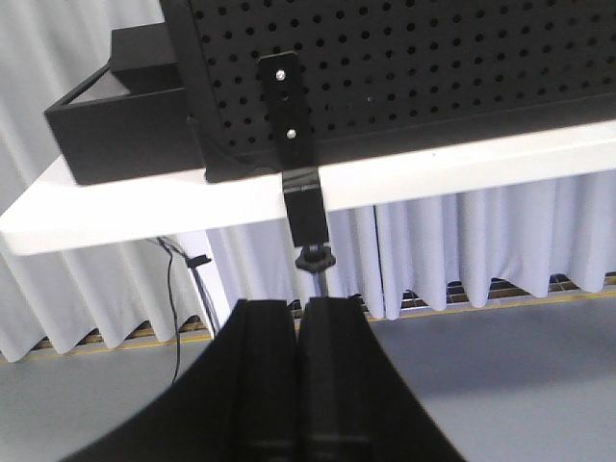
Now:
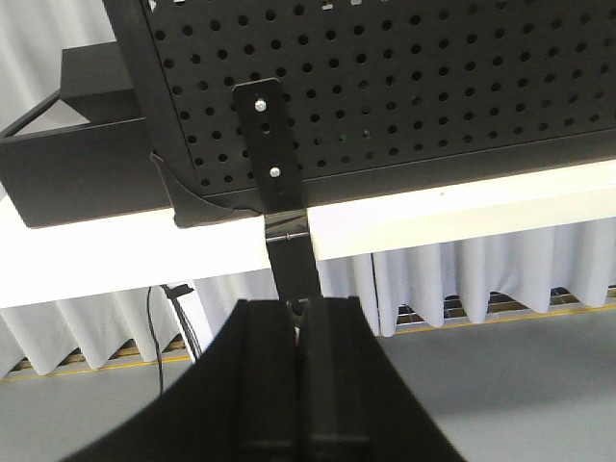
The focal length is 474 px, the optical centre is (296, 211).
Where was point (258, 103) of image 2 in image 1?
[278, 73]
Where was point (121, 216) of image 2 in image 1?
[158, 175]
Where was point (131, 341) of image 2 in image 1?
[146, 322]
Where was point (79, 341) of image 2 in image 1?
[97, 321]
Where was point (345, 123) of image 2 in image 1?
[351, 91]
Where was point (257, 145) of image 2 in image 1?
[277, 110]
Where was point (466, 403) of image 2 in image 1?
[466, 382]
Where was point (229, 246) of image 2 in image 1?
[252, 197]
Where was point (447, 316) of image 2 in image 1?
[449, 301]
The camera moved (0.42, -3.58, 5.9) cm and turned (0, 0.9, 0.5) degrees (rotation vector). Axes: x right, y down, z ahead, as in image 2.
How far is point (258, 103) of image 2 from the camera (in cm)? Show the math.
Same point in image 1: (278, 73)
Lens distortion: small
Corrected for the turn = (278, 73) rotated by (0, -0.9, -0.5) degrees = (269, 73)
Parallax in y = 73 - 103 = -30 px
Pixels from centre = 73 - 211 = -138 px
Depth = (focal length * move down - pixels from centre * move ahead) / parallax = (474 * (-3.58) - (-138) * 5.9) / (-30) = (-1696.92 - (-814.2)) / (-30) = -882.72 / (-30) = 29.4 cm
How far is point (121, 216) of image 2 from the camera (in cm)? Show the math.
Same point in image 1: (158, 175)
Lens distortion: small
Corrected for the turn = (158, 175) rotated by (0, -0.9, -0.5) degrees = (150, 176)
Parallax in y = 176 - 216 = -40 px
Pixels from centre = 176 - 211 = -35 px
Depth = (focal length * move down - pixels from centre * move ahead) / parallax = (474 * (-3.58) - (-35) * 5.9) / (-40) = (-1696.92 - (-206.5)) / (-40) = -1490.42 / (-40) = 37.3 cm
